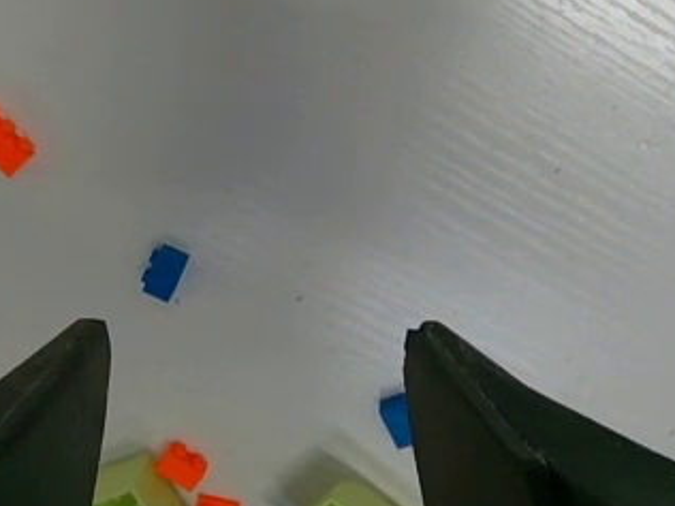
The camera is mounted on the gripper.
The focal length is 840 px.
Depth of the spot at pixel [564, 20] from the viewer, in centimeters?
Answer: It's roughly 23.6cm from the lens.
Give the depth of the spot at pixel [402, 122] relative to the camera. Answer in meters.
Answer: I'd estimate 0.251m.
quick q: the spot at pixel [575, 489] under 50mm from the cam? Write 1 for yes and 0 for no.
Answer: 0
